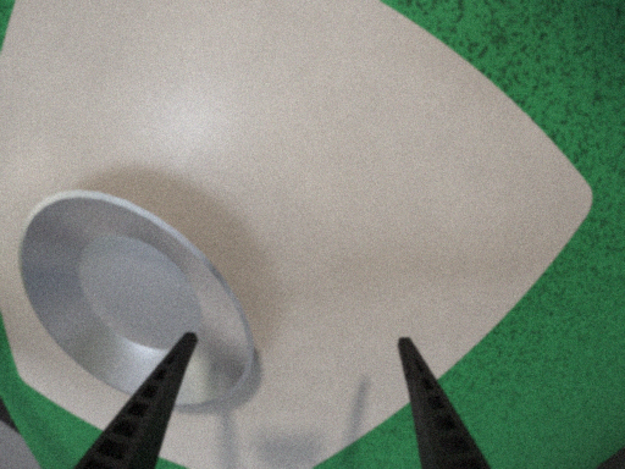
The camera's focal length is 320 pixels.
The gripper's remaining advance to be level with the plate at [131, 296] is 3 centimeters.
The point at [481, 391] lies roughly 17 centimeters from the fingertips.
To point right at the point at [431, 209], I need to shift 6 centimeters right and 4 centimeters up.
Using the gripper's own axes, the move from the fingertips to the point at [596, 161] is 15 centimeters right, 7 centimeters up and 4 centimeters forward.
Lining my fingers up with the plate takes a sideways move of 9 centimeters left.
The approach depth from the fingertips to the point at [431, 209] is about 4 centimeters.
